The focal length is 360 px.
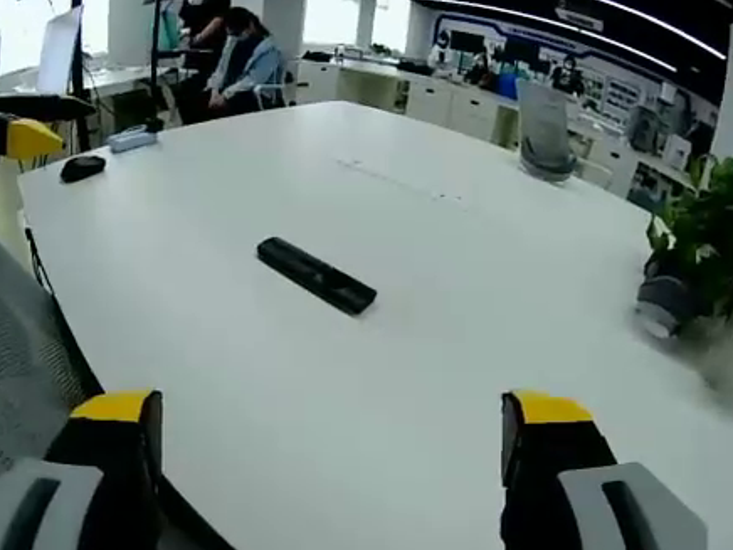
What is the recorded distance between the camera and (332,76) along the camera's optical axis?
3.02 meters

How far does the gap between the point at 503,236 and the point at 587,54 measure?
548.2 cm

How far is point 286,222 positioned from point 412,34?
6.02 meters

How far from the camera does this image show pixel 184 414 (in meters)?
0.23

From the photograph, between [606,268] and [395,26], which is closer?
[606,268]

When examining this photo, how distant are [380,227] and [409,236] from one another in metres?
0.04

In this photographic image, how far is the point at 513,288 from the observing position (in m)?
0.43

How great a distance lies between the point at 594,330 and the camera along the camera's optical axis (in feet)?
1.25

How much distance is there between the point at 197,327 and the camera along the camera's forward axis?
0.30 m

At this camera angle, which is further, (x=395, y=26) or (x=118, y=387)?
(x=395, y=26)

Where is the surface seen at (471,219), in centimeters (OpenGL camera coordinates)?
(17.8, 9.0, -57.2)

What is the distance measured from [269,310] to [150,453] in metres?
0.27

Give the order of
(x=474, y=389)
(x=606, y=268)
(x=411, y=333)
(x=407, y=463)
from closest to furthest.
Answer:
(x=407, y=463)
(x=474, y=389)
(x=411, y=333)
(x=606, y=268)

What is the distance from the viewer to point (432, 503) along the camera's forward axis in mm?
211

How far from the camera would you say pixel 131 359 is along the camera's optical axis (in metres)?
0.26

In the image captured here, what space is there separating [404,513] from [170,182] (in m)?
0.59

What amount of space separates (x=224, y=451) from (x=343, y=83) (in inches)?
136.13

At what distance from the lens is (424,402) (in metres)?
0.28

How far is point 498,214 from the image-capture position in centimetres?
60.7

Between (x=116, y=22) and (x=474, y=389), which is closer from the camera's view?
(x=474, y=389)

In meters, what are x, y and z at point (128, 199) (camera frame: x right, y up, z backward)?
(-0.383, 0.114, -0.468)

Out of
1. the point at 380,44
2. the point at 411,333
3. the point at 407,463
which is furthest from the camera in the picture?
the point at 380,44

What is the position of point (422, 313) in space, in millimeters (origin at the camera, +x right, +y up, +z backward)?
(60, -41, -372)
